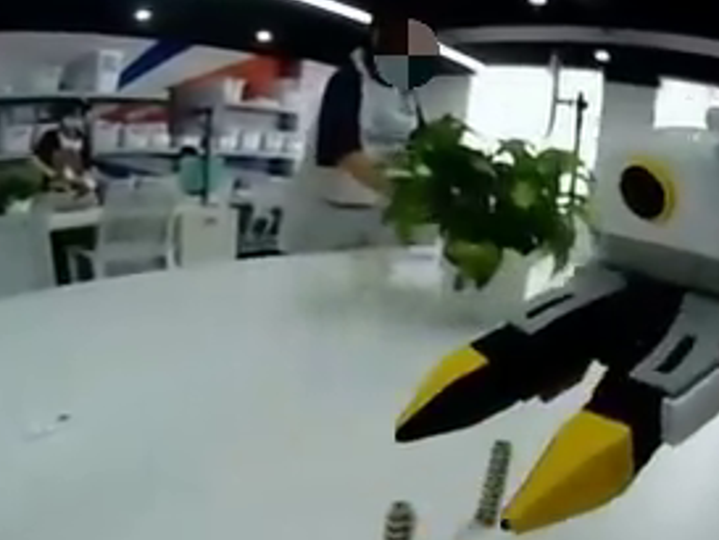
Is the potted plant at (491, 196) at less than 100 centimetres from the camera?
Yes
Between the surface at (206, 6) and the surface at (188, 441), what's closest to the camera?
The surface at (188, 441)
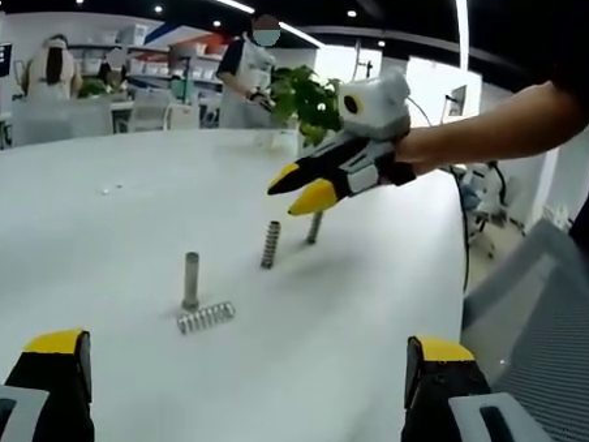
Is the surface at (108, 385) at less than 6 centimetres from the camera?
No
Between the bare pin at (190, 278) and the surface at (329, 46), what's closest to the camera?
The bare pin at (190, 278)
